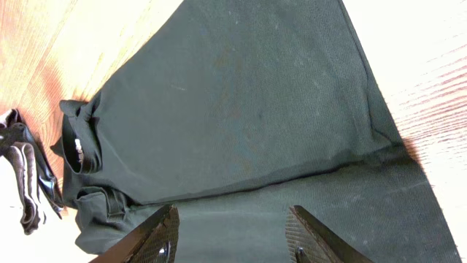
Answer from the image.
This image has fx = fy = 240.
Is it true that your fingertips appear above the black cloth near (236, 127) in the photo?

No.

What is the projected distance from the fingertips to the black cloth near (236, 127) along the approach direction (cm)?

About 16.6 centimetres.

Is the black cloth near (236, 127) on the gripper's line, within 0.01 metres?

No

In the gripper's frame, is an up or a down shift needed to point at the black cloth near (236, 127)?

Down.

